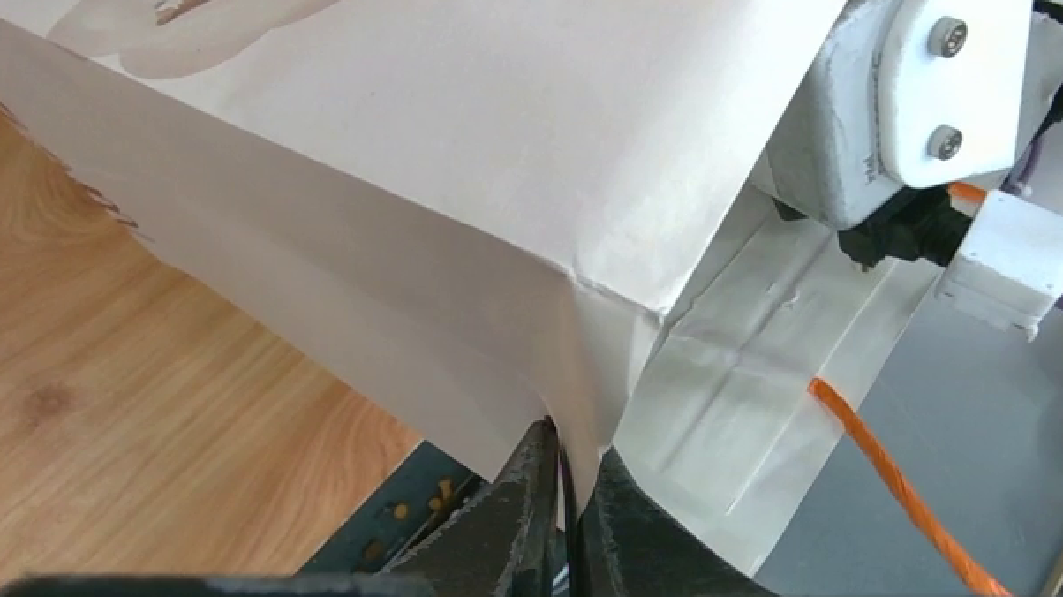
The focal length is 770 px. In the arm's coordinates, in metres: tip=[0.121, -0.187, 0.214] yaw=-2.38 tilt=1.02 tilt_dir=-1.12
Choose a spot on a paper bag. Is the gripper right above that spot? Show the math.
Paper bag: pixel (394, 143)
Where the gripper would land: (357, 405)
Offset right in the picture ≈ -0.042 m (measured in the arm's xy plane; from this camera angle, the point appears right of the landing spot)
Offset up in the picture ≈ 0.041 m
Picture right, in the arm's axes = (cos(yaw), sin(yaw)) = (cos(-2.38), sin(-2.38)) = (-0.724, -0.690)
Picture up, in the arm's axes = (-sin(yaw), cos(yaw)) = (0.690, -0.724)
Move = offset right × picture right + offset up × picture up = -0.042 × (-0.724, -0.690) + 0.041 × (0.690, -0.724) = (0.059, -0.001) m
New position = tip + move = (0.121, -0.187) + (0.059, -0.001) = (0.180, -0.188) m
Distance to move = √(0.059² + (-0.001)²) = 0.059 m
Lined up (within 0.02 m)? 0.059 ≥ 0.02, so no
